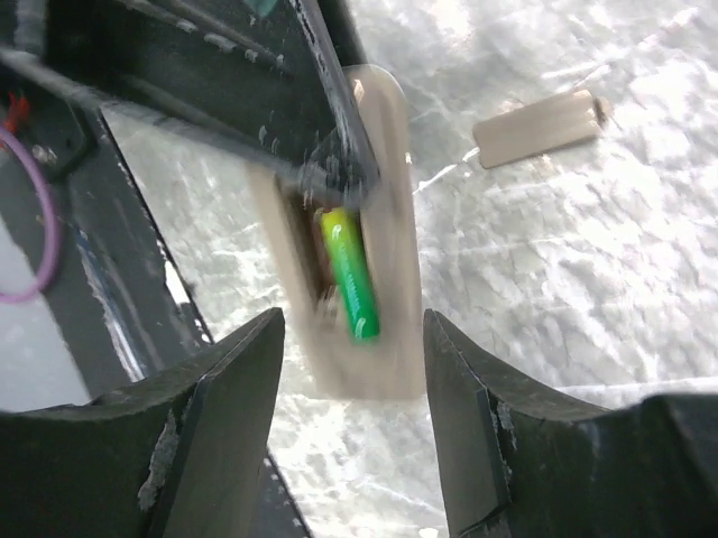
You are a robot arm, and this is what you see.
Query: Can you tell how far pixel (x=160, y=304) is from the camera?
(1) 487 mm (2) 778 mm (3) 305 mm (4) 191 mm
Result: (3)
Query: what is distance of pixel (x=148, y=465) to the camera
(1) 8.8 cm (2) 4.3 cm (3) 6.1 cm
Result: (3)
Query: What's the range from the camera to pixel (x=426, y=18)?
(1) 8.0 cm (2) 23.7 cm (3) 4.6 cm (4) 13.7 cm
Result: (2)
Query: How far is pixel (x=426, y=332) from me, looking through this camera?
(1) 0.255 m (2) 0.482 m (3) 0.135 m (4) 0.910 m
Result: (3)
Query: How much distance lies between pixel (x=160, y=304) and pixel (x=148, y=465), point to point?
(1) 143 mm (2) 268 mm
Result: (2)
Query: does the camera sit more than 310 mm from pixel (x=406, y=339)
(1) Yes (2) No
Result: (2)
